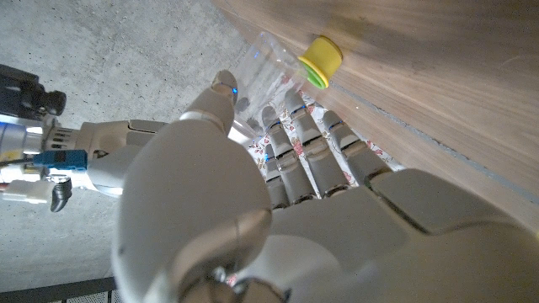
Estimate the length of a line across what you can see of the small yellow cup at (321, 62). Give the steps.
Actual span ≈ 4.2 cm
Edge pixels: (308, 49), (333, 73)
Span in pixels = √((333 − 308)² + (73 − 49)²) = 35 px
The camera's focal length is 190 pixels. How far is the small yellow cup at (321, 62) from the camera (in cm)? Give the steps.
Distance from the camera = focal length × actual span ÷ span in pixels = 190 × 4.2 ÷ 35 = 22.8 cm
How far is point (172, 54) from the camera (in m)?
0.68
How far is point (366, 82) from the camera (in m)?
0.24
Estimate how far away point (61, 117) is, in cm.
62.9
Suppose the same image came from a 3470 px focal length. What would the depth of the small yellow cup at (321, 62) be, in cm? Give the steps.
Distance from the camera = focal length × actual span ÷ span in pixels = 3470 × 4.2 ÷ 35 = 416.4 cm
